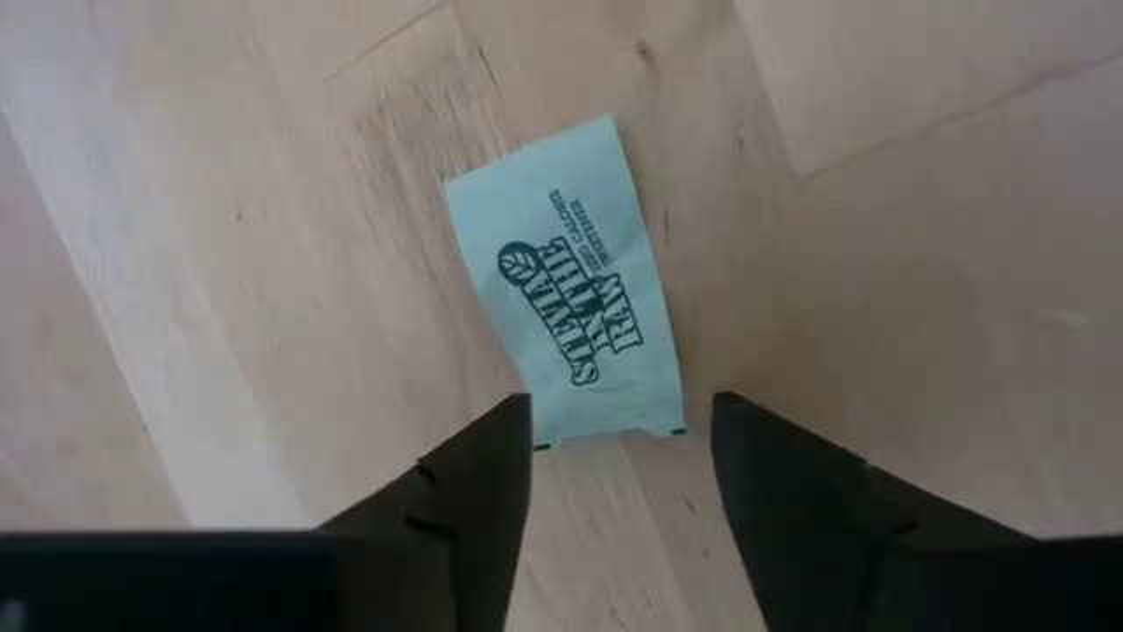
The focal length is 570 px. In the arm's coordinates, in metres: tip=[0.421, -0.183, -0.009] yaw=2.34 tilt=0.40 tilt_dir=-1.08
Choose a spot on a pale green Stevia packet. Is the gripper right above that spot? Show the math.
Pale green Stevia packet: at (572, 308)
Spot straight below the gripper: (619, 414)
Gap right in the picture ~ -0.003 m
Gap up in the picture ~ 0.024 m
Picture right, in the arm's axes = (cos(yaw), sin(yaw)) = (cos(2.34), sin(2.34)) = (-0.696, 0.718)
Picture up, in the arm's axes = (-sin(yaw), cos(yaw)) = (-0.718, -0.696)
Move = gap right * picture right + gap up * picture up = -0.003 * (-0.696, 0.718) + 0.024 * (-0.718, -0.696) = (-0.015, -0.019) m
Target = tip + move = (0.421, -0.183) + (-0.015, -0.019) = (0.406, -0.202) m
Distance to move = sqrt((-0.015)**2 + (-0.019)**2) = 0.024 m
Lined up (within 0.02 m)? 0.024 >= 0.02, so no
